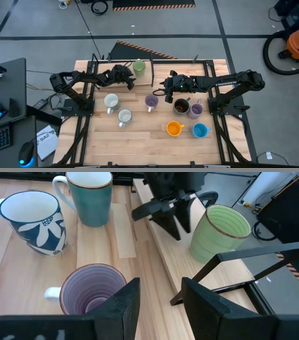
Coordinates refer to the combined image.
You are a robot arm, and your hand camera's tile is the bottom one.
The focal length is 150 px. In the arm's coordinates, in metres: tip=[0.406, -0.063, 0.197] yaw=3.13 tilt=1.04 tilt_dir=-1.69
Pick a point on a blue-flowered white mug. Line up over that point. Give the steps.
Blue-flowered white mug: at (35, 224)
Going straight down, the gripper lands at: (133, 337)
Gap right in the picture ≈ -0.179 m
Gap up in the picture ≈ 0.136 m
Picture right, in the arm's axes = (cos(yaw), sin(yaw)) = (cos(3.13), sin(3.13)) = (-1.000, 0.012)
Picture up, in the arm's axes = (-sin(yaw), cos(yaw)) = (-0.012, -1.000)
Move = gap right × picture right + gap up × picture up = -0.179 × (-1.000, 0.012) + 0.136 × (-0.012, -1.000) = (0.177, -0.138) m
Goal = tip + move = (0.406, -0.063) + (0.177, -0.138) = (0.583, -0.201) m
Length of the move = √(0.177² + (-0.138)²) = 0.224 m
Already lined up (within 0.02 m)? 0.224 ≥ 0.02, so no
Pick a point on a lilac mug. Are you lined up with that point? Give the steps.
Lilac mug: at (92, 289)
Going straight down, the gripper lands at: (133, 337)
Gap right in the picture ≈ -0.079 m
Gap up in the picture ≈ 0.062 m
Picture right, in the arm's axes = (cos(yaw), sin(yaw)) = (cos(3.13), sin(3.13)) = (-1.000, 0.012)
Picture up, in the arm's axes = (-sin(yaw), cos(yaw)) = (-0.012, -1.000)
Move = gap right × picture right + gap up × picture up = -0.079 × (-1.000, 0.012) + 0.062 × (-0.012, -1.000) = (0.078, -0.063) m
Goal = tip + move = (0.406, -0.063) + (0.078, -0.063) = (0.484, -0.126) m
Length of the move = √(0.078² + (-0.063)²) = 0.100 m
Lined up (within 0.02 m)? 0.100 ≥ 0.02, so no
